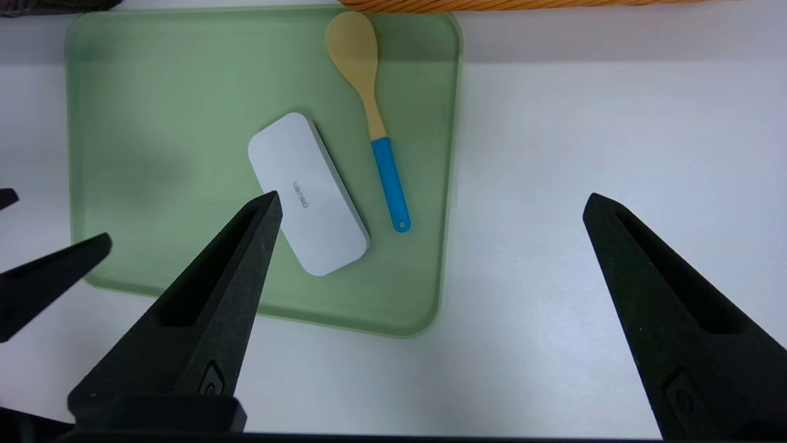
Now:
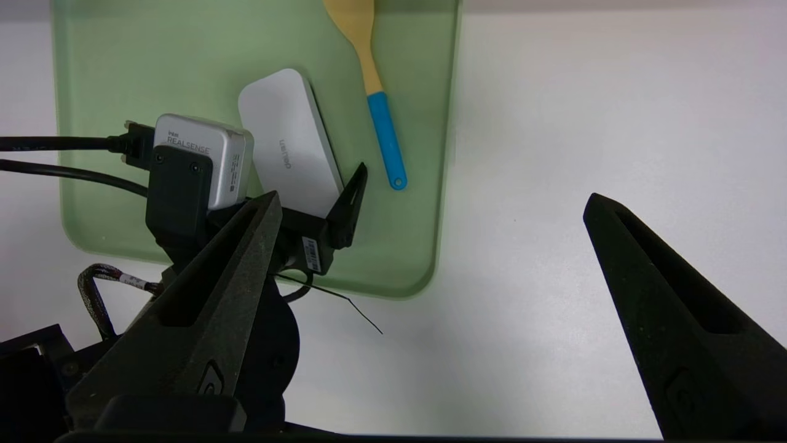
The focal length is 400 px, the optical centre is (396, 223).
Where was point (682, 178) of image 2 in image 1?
[679, 220]
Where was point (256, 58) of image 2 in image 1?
[263, 103]
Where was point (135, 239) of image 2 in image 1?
[142, 274]
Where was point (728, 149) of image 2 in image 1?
[723, 192]
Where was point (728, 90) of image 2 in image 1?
[721, 137]
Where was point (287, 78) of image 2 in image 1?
[293, 122]
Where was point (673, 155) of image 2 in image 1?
[670, 198]
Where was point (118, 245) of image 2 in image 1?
[127, 282]
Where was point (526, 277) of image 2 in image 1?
[529, 316]
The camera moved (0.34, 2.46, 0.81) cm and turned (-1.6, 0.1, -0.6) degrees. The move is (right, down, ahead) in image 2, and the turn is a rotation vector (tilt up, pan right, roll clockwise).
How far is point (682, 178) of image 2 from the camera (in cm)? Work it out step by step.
In image 1: (679, 220)
Lens distortion: small
Corrected for the turn = (679, 220) rotated by (1.6, -0.1, 0.6) degrees = (678, 212)
Parallax in y = 212 − 178 = 34 px
Pixels from centre = 212 − 223 = -11 px
Depth = (focal length × move down − pixels from centre × move ahead) / parallax = (400 × 2.46 − (-11) × 0.81) / 34 = (984 − (-8.91)) / 34 = 992.91 / 34 = 29.2 cm
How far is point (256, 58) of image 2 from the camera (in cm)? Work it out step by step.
In image 1: (263, 103)
Lens distortion: small
Corrected for the turn = (263, 103) rotated by (1.6, -0.1, 0.6) degrees = (262, 89)
Parallax in y = 89 − 58 = 31 px
Pixels from centre = 89 − 223 = -134 px
Depth = (focal length × move down − pixels from centre × move ahead) / parallax = (400 × 2.46 − (-134) × 0.81) / 31 = (984 − (-108.54)) / 31 = 1092.54 / 31 = 35.2 cm
